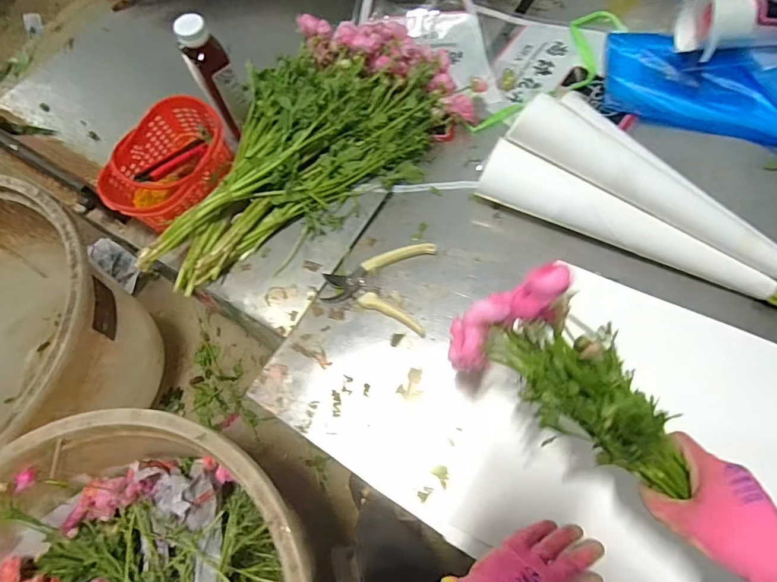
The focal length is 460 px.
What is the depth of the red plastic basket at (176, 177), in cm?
68.6
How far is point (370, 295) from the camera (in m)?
0.628
